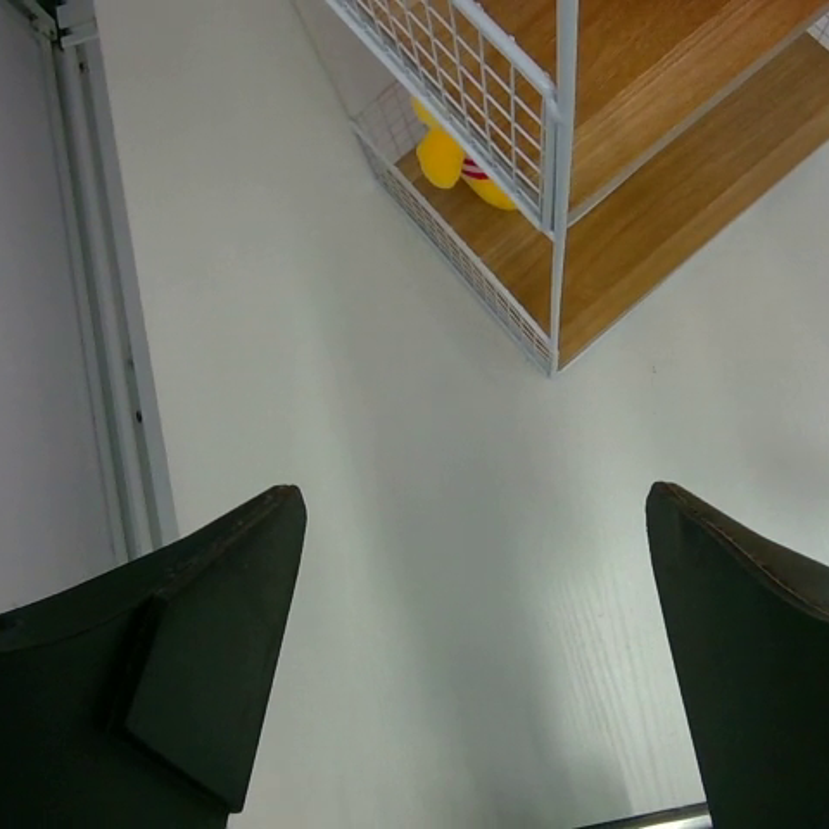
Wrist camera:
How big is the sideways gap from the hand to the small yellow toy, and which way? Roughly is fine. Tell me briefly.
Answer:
Something like 19mm to the left.
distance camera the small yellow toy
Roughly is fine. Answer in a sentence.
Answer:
Its depth is about 399mm.
